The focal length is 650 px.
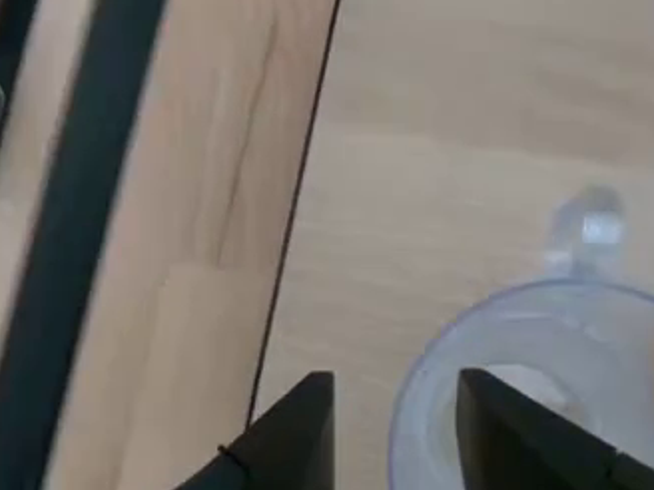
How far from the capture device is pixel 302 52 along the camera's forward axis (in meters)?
0.284

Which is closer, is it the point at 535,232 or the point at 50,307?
the point at 535,232

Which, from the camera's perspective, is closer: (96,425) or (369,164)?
(369,164)

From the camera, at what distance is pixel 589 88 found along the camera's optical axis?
0.728 ft

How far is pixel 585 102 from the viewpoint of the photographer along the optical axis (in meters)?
0.221

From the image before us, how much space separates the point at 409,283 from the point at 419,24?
0.306 feet

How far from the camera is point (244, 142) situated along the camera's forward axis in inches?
10.99

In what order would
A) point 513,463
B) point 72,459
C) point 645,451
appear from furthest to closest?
point 72,459 → point 645,451 → point 513,463

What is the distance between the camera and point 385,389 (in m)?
0.208

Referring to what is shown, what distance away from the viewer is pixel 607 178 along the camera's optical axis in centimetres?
21.5

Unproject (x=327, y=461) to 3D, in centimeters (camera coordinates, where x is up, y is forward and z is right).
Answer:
(-2.9, 8.4, 0.0)

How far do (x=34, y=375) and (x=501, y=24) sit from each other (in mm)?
229

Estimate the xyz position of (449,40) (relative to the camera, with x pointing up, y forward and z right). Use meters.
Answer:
(0.072, 0.231, 0.043)

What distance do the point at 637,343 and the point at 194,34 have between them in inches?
8.67

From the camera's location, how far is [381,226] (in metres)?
0.220

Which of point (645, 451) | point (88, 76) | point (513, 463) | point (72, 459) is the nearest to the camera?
point (513, 463)

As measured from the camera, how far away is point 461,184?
0.723 feet

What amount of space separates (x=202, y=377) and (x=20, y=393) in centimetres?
7.9

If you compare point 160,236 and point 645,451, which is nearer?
point 645,451

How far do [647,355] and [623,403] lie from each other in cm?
1.7

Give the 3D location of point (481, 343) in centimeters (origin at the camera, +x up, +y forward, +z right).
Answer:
(-3.2, 20.8, 5.0)

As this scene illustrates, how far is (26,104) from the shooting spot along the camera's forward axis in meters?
0.296
